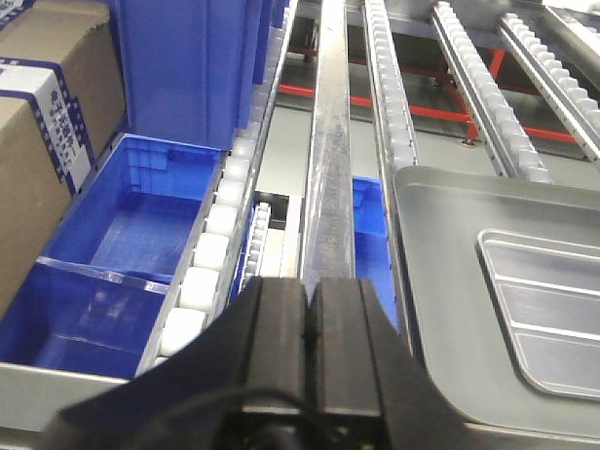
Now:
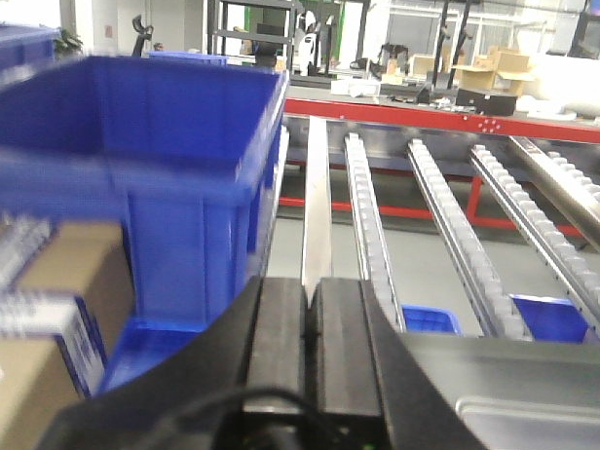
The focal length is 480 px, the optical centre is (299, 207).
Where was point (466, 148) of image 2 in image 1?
[495, 17]
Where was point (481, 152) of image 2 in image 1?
[513, 21]
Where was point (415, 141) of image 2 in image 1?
[441, 3]
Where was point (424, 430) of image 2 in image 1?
on the gripper
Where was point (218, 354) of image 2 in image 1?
on the gripper
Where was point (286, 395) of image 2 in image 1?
on the gripper
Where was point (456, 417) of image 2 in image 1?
on the gripper
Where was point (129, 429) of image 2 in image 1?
on the gripper
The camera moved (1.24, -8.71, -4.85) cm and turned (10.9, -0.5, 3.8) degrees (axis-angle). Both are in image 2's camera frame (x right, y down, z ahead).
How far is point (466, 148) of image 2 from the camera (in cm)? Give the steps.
Same point in image 1: (495, 17)
Lens distortion: small
Without the rotation = (495, 17) rotated by (-10.9, 0.5, -3.8) degrees = (479, 104)
Parallax in y = 104 - 148 = -44 px
Pixels from centre = 104 - 207 = -103 px
Depth = (focal length * move down - pixels from centre * move ahead) / parallax = (480 * (-8.71) - (-103) * (-4.85)) / (-44) = (-4180.8 - 499.55) / (-44) = -4680.35 / (-44) = 106.4 cm
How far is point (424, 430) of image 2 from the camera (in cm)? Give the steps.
Same point in image 1: it moves with the camera, so can't triangulate
Depth by eye ≈ 7.1 cm
